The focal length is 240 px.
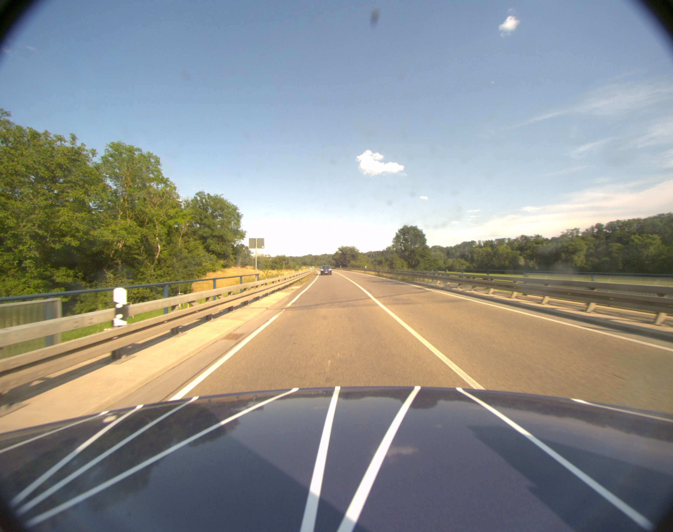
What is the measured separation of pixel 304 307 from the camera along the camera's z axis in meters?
9.74

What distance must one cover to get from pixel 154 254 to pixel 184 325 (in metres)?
33.2

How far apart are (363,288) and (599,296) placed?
10838mm

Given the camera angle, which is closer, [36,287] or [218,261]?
[36,287]

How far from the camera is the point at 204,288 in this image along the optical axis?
40.4 meters

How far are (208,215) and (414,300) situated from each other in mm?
63155

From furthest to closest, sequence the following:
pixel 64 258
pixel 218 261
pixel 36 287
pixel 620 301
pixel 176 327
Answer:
pixel 218 261 > pixel 64 258 > pixel 36 287 > pixel 620 301 > pixel 176 327

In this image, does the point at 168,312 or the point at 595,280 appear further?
the point at 595,280

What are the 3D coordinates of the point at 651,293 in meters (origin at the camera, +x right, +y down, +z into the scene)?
(6.67, 0.52, 5.02)

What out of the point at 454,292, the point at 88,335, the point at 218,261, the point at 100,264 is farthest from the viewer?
the point at 218,261

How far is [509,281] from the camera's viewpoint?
9.16 metres

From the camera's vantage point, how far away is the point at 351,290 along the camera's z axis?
14905 mm

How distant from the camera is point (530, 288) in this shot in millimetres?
7825

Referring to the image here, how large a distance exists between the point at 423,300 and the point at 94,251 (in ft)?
99.0

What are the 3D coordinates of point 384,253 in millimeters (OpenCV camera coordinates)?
(14411, -4723, 73126)

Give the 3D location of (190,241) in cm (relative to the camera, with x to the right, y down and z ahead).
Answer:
(-3038, -557, 4885)

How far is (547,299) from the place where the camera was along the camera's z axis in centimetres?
736

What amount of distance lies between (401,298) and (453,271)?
688 centimetres

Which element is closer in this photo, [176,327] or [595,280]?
[176,327]

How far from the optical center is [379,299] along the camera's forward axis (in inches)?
420

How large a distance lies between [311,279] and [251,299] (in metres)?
21.1

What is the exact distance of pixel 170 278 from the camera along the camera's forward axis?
103 feet

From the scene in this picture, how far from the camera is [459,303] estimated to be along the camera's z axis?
9.05 m
